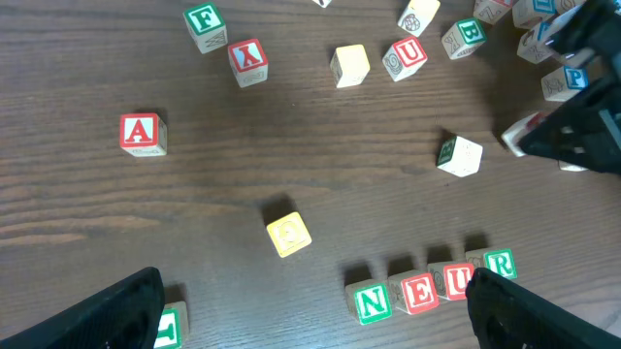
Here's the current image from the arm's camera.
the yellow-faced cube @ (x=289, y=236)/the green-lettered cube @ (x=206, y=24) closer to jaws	yellow-faced cube
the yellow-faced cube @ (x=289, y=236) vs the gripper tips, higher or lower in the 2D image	higher
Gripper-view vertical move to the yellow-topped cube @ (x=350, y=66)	up
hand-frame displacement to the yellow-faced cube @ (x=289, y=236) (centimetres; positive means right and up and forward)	[-1.9, -9.3, 14.8]
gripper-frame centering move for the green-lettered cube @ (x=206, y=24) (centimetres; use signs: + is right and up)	[-10.0, 6.9]
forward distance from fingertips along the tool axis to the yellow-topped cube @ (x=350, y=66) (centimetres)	25.4
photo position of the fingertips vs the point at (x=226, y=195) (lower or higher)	lower
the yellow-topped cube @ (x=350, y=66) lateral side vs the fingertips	right
